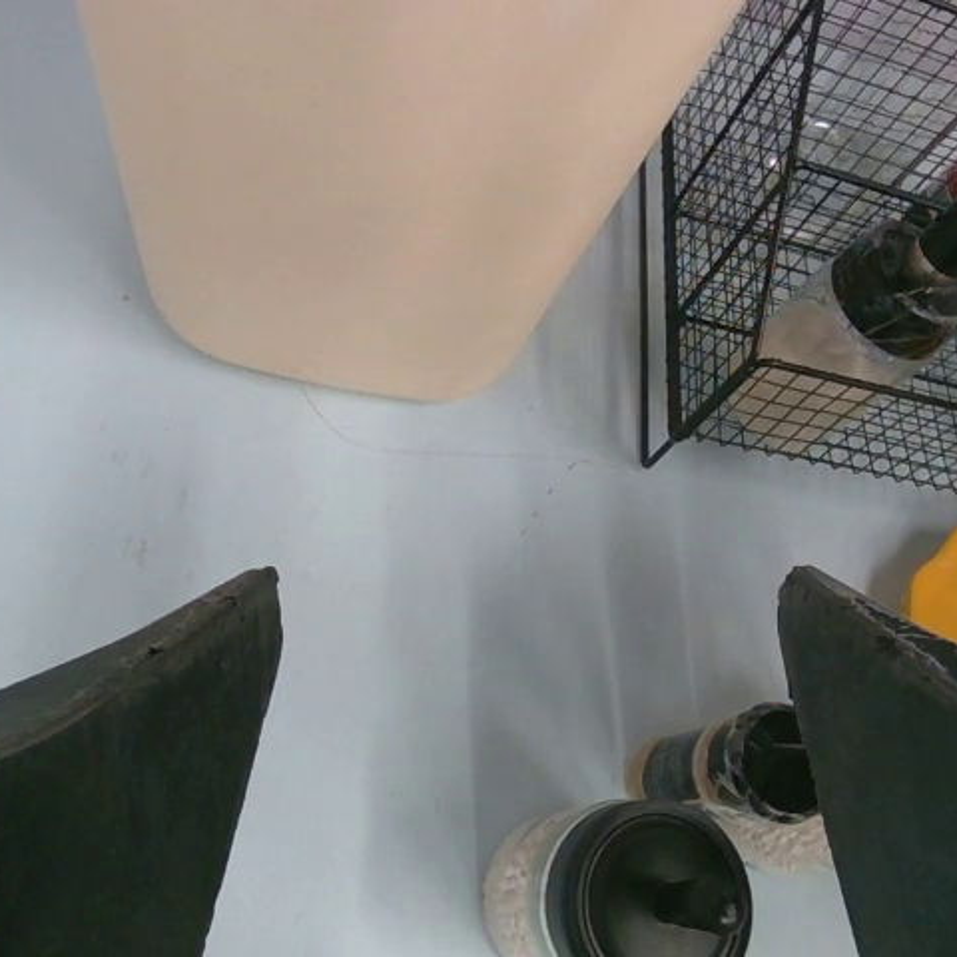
The arm's lateral step to align the jaws with the black cap at pixel (650, 896) is 4 centimetres to the right.
Looking through the camera, the black cap at pixel (650, 896) is about 26 centimetres away.
